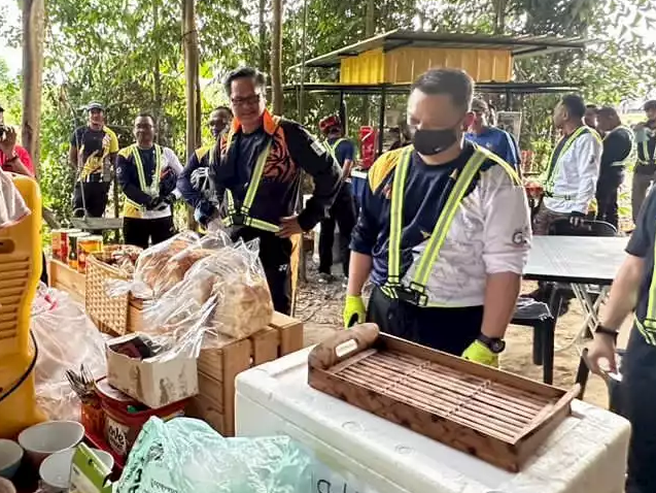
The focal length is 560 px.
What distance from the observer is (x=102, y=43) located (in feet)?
25.2

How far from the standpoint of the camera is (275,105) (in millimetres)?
7253

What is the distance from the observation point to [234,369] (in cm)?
171

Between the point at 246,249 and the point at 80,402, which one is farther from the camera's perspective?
the point at 246,249

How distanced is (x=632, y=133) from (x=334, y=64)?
4067 mm

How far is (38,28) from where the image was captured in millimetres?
3151

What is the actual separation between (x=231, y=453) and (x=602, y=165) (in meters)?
7.65

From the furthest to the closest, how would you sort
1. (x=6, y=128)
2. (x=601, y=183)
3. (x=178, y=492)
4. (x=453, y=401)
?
(x=601, y=183), (x=6, y=128), (x=453, y=401), (x=178, y=492)

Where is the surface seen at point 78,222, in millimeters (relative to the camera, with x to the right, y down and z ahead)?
(-2829, -266, 5958)

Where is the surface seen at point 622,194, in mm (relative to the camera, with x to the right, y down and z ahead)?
(5434, -1093, 12230)

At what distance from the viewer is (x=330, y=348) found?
1.07 m

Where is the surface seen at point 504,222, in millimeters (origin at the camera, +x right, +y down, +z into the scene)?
(596, -100, 2194)

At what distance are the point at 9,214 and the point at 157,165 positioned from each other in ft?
14.1

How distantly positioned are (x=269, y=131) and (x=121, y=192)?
131 inches

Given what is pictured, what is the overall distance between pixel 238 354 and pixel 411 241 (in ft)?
2.83

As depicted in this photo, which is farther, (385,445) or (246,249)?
(246,249)

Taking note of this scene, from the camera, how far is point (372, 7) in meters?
9.47

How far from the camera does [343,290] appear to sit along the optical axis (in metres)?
6.23

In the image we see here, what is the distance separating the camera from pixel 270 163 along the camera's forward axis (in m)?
3.54

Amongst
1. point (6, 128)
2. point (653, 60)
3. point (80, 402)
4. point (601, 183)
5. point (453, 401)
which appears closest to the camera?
point (453, 401)

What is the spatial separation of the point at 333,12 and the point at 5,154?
7.44m

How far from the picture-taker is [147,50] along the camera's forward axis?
7706mm

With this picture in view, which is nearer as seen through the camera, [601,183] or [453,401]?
[453,401]
